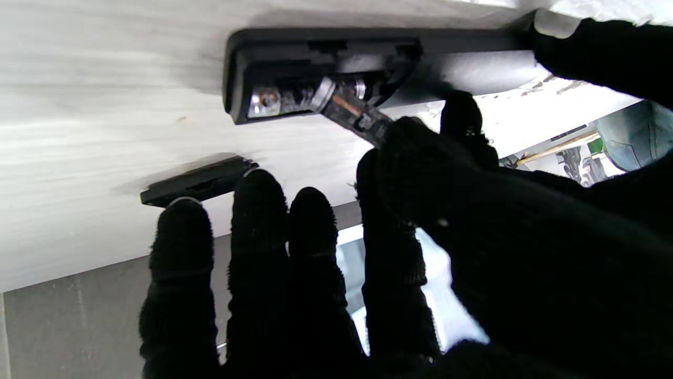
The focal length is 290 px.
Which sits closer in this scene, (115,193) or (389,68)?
(389,68)

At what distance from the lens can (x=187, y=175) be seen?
15.3cm

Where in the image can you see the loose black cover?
[197,181]

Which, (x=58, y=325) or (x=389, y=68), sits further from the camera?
(x=58, y=325)

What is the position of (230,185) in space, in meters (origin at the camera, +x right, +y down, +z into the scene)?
(-0.060, -0.003, 0.169)

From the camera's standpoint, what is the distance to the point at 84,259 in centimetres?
27.6

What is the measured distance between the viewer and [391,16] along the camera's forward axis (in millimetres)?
86

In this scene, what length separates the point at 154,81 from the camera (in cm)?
8.0

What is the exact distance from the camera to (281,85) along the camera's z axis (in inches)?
3.17

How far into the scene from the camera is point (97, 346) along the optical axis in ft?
1.087

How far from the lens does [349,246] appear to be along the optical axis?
1.888 feet

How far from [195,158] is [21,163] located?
58mm

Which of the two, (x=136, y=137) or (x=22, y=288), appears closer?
(x=136, y=137)

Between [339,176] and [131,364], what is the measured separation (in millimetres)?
338

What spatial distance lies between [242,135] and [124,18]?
7.2 centimetres

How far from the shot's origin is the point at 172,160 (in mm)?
131

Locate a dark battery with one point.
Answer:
(353, 113)

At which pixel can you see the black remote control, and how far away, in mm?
[326, 52], 78 mm

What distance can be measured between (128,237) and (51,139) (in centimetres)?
19.0

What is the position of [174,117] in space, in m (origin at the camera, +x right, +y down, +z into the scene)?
(-0.055, -0.025, 0.100)
